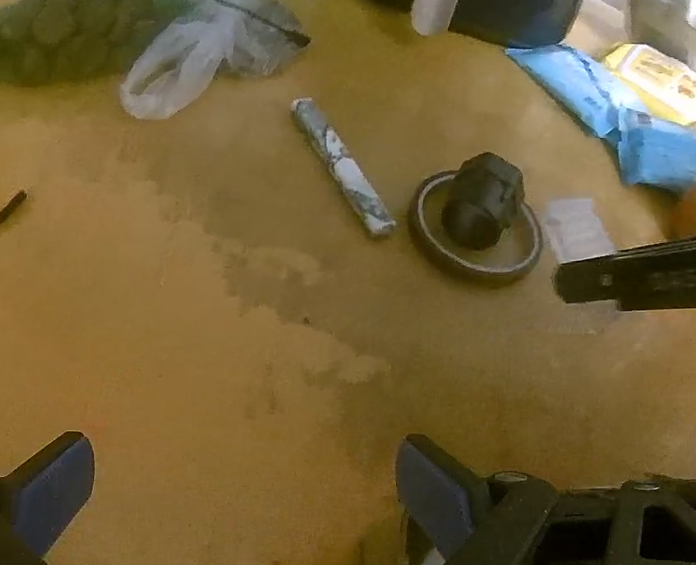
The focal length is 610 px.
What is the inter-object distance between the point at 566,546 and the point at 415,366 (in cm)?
23.2

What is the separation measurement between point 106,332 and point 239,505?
0.109m

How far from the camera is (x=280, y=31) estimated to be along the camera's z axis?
1.440ft

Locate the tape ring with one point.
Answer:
(431,241)

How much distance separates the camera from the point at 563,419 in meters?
0.320

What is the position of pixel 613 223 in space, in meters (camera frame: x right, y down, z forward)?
(0.199, -0.044, 0.424)

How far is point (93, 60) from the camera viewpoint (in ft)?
1.241

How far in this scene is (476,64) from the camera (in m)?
0.502

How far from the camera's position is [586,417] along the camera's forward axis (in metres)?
0.324

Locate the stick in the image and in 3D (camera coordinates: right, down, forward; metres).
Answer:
[341,167], at (-0.003, -0.071, 0.375)

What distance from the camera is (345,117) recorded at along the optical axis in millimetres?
419

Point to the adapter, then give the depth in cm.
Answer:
[481,197], 34.8 cm

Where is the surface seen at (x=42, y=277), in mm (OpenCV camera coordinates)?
(-161, -4, 295)

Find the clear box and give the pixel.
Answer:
(574, 226)

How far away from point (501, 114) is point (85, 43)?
1.039 ft

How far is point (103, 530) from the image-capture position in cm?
23.3

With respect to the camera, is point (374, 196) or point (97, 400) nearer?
point (97, 400)

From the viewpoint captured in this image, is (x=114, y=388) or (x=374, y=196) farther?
(x=374, y=196)

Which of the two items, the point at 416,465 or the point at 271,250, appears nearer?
the point at 416,465

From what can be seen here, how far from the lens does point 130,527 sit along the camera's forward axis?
0.237m

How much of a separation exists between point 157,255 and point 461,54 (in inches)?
13.13
